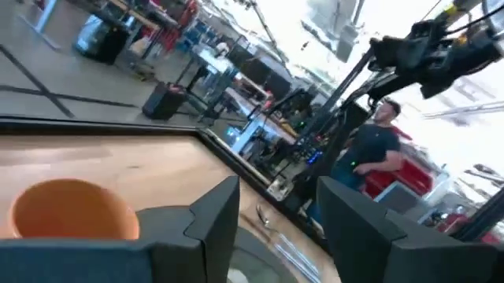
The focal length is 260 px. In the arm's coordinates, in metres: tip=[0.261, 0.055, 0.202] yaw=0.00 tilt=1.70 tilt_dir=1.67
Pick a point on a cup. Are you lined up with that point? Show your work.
Cup: pixel (72, 207)
Going straight down, the gripper lands: below the image
Gap right in the image ~ -0.092 m
Gap up in the image ~ 0.080 m
Image right, in the arm's axes = (cos(yaw), sin(yaw)) = (cos(0.00), sin(0.00)) = (1.000, 0.000)
Image up, in the arm's axes = (-sin(yaw), cos(yaw)) = (0.000, 1.000)
Move = gap right * image right + gap up * image up = -0.092 * (1.000, 0.000) + 0.080 * (0.000, 1.000) = (-0.092, 0.080) m
Goal = tip + move = (0.261, 0.055) + (-0.092, 0.080) = (0.169, 0.135) m
Distance to move = sqrt((-0.092)**2 + 0.080**2) = 0.122 m
Lined up (within 0.02 m)? 0.122 >= 0.02, so no
